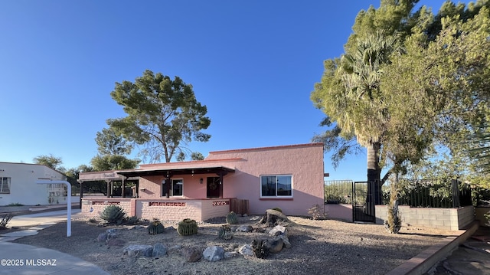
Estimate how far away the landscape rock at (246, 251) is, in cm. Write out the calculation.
Endpoints: (238, 251), (253, 251)
Actual size: about 37.6 cm
Apparent size = 253 - 238 = 15 px
Focal length: about 300 px
Distance = focal length * actual size / apparent size = 300 * 37.6 / 15 = 752.0 cm
